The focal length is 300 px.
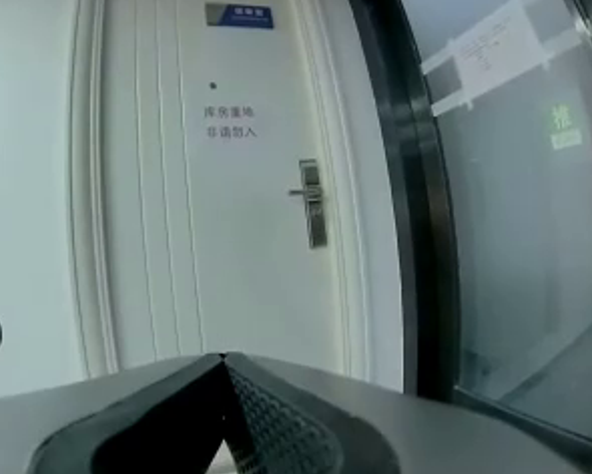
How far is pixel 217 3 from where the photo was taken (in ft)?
3.240

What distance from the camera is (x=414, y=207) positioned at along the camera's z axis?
121.7 centimetres

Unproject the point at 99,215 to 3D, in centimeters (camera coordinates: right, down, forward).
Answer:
(-60.7, -5.8, 81.3)

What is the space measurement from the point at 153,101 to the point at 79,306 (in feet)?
2.383

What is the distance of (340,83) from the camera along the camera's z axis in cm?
116.2

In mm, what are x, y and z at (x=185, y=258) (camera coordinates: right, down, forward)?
(-358, 74, 952)

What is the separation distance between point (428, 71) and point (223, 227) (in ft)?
3.313

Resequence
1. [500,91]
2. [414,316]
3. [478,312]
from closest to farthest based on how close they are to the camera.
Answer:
[500,91] → [478,312] → [414,316]

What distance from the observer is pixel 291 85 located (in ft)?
3.657

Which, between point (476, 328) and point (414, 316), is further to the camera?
point (414, 316)

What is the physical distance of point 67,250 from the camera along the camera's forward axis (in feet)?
2.457

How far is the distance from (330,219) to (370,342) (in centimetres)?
51.1

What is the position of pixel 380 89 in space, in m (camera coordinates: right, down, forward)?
(0.379, -0.615, 1.221)

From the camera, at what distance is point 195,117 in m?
0.961

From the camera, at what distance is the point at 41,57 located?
26.97 inches

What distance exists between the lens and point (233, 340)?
1.018 m

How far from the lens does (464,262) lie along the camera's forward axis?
3.736 ft

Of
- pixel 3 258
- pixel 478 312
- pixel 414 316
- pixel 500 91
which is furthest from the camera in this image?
pixel 414 316

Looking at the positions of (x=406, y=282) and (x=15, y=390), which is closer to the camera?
(x=15, y=390)

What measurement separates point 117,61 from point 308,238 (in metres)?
0.953

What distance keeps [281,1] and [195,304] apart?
4.236 feet

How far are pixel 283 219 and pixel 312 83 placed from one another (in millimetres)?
557

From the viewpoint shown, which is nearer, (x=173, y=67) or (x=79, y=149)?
(x=79, y=149)
